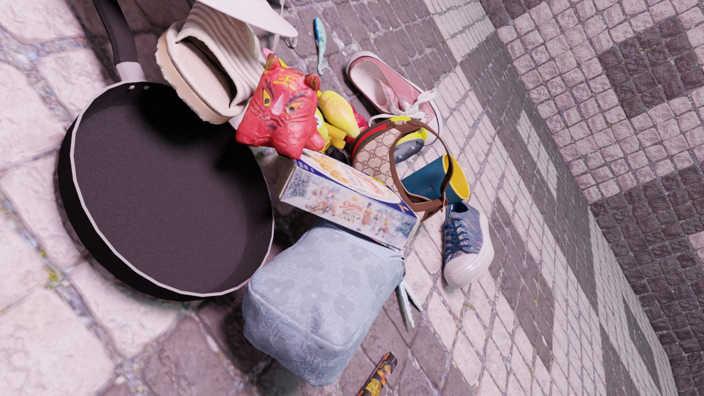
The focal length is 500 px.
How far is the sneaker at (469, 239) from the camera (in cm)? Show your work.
Edge pixels: (462, 201), (462, 287)
True size across the line of sight ≈ 15.6 cm
Size in the image = 287 − 201 = 86 px
Distance = focal length × true size / size in the image = 500 × 15.6 / 86 = 90.7 cm
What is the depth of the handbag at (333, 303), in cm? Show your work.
Edge pixels: (361, 235), (279, 363)
True size across the line of sight ≈ 15.0 cm
Size in the image = √((361 − 279)² + (363 − 235)²) = 152 px
Distance = focal length × true size / size in the image = 500 × 15.0 / 152 = 49.3 cm
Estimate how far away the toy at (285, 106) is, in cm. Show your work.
Edge pixels: (315, 73), (280, 155)
True size across the line of sight ≈ 9.4 cm
Size in the image = √((315 − 280)² + (155 − 73)²) = 89 px
Distance = focal length × true size / size in the image = 500 × 9.4 / 89 = 52.8 cm
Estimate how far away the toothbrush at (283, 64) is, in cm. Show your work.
Edge pixels: (262, 48), (322, 93)
True size across the line of sight ≈ 10.4 cm
Size in the image = √((322 − 262)² + (93 − 48)²) = 75 px
Distance = focal length × true size / size in the image = 500 × 10.4 / 75 = 69.3 cm
